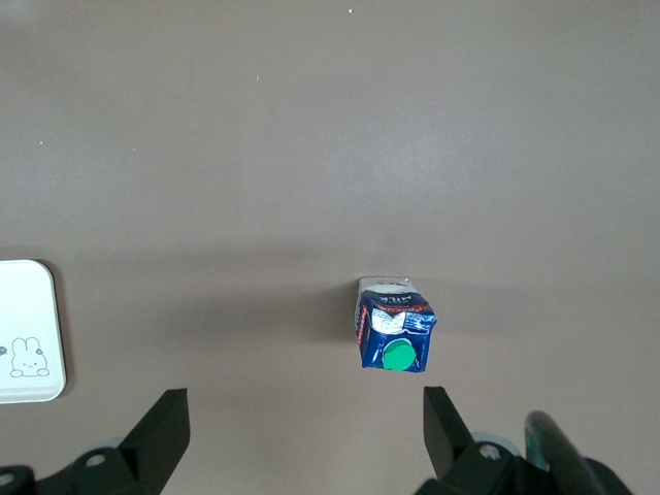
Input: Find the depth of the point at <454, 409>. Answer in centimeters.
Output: 13.0 cm
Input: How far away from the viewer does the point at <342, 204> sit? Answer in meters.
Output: 0.577 m
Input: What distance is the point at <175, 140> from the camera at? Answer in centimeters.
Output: 56.7 cm
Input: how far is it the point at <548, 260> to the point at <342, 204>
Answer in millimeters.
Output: 313 mm
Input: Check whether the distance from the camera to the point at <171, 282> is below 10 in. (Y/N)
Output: N
